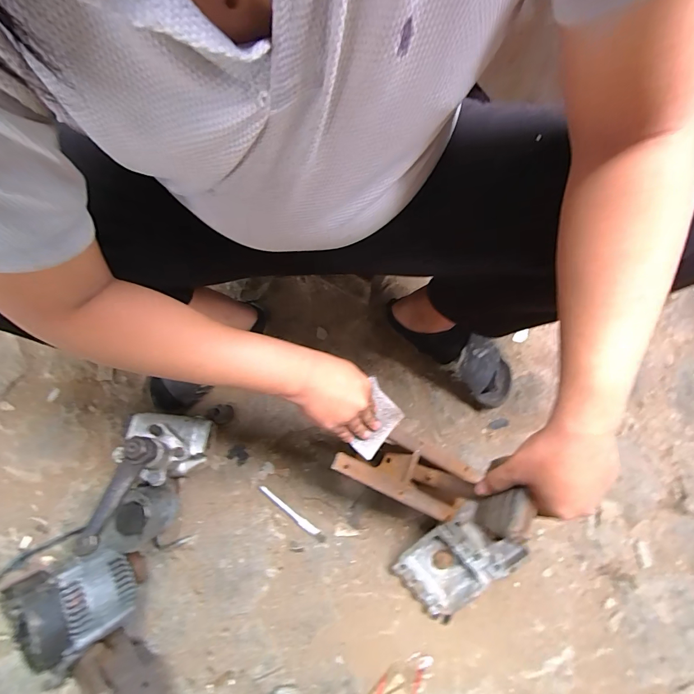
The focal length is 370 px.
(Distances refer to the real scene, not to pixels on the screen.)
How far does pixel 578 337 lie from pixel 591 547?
1.904 feet

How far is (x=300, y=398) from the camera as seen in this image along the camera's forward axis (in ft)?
1.43

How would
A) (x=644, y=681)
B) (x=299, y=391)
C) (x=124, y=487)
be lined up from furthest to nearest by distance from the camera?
(x=644, y=681)
(x=124, y=487)
(x=299, y=391)

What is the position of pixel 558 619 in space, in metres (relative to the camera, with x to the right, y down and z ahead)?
(0.381, 0.491, 0.659)

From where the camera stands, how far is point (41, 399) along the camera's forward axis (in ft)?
2.39

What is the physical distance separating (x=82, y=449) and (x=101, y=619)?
30.8 centimetres

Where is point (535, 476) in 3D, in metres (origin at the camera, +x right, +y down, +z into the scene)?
(0.184, 0.127, 0.359)

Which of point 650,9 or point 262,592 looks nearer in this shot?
point 650,9

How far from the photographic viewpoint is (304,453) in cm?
73.2

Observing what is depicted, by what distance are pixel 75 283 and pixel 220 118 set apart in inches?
8.35

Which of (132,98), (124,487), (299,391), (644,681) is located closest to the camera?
(132,98)

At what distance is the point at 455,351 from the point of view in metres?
0.68

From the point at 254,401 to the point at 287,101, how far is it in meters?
0.59

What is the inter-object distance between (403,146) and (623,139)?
0.534 ft

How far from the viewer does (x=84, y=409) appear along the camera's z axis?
72.9 centimetres

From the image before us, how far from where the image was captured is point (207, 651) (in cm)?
64.0

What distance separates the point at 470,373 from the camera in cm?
69.7

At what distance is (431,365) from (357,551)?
1.277ft

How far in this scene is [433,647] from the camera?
2.135 feet

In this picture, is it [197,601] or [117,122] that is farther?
[197,601]

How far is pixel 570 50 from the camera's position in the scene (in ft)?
0.85

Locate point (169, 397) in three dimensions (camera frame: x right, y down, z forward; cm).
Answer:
(-33.4, 9.5, 68.9)

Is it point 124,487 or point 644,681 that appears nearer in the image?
point 124,487
